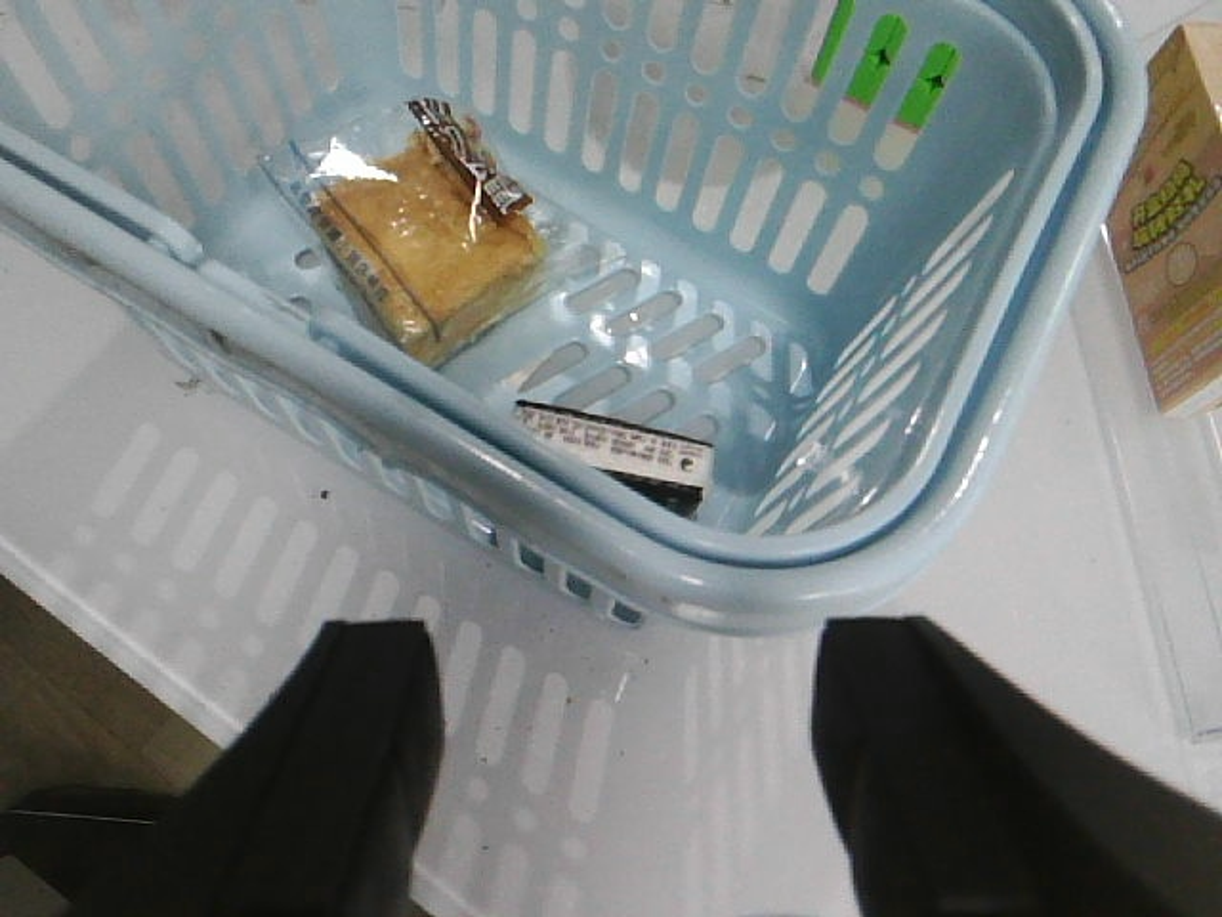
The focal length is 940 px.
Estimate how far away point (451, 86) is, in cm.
42.6
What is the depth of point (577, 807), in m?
0.34
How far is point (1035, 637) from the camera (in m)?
0.39
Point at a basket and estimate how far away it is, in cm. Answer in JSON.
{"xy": [821, 211], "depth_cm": 37.1}
